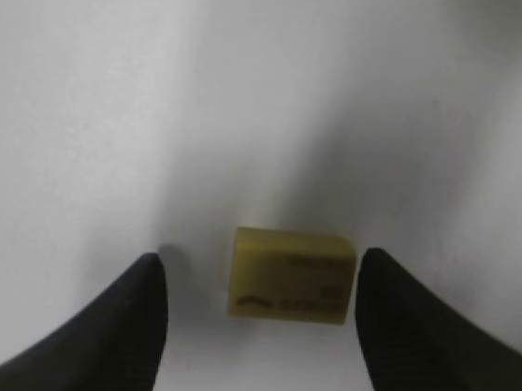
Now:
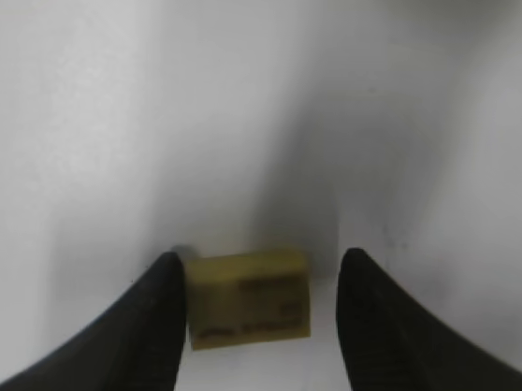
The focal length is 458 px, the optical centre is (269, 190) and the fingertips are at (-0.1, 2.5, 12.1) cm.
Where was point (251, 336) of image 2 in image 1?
[289, 312]
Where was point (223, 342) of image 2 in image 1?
[261, 313]
